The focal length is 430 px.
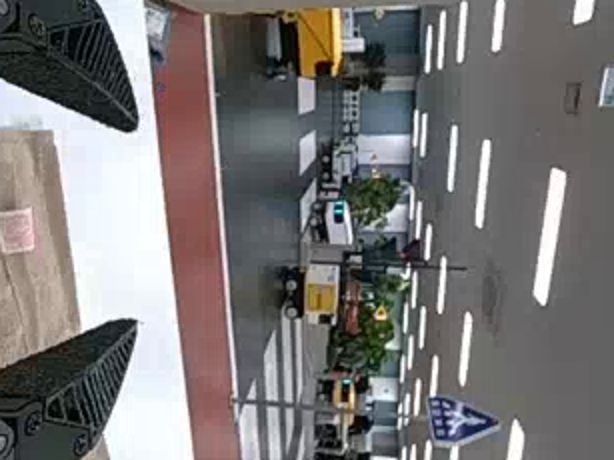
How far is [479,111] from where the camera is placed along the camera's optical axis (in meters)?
6.661

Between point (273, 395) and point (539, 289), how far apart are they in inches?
120.74

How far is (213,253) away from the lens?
311.6 cm

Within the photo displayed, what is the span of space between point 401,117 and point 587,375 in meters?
12.267

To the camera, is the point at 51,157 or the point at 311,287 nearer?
the point at 51,157

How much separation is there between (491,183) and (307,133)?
3092 mm

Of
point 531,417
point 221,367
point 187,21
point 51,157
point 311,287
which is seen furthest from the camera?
point 311,287

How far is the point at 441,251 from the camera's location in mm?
9485

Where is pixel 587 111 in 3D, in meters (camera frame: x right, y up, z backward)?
(2.167, 0.923, -3.338)

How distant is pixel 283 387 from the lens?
5.604 metres

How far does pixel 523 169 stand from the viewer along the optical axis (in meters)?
4.730

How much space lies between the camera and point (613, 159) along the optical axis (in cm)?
297.5

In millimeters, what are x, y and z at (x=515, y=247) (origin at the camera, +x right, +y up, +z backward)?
(2351, -192, -4914)

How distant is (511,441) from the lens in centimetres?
474.8

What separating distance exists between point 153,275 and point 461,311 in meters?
7.688

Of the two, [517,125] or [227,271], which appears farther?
[517,125]

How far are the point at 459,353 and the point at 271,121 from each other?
17.159 ft

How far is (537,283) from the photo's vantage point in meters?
4.179

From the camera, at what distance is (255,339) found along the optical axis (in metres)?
4.325

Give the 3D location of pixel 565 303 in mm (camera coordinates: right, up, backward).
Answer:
(2164, -613, -3644)

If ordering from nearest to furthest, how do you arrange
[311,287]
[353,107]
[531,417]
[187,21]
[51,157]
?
1. [51,157]
2. [187,21]
3. [531,417]
4. [311,287]
5. [353,107]

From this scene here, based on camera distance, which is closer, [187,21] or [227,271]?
[187,21]

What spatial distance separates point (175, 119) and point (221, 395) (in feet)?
7.037
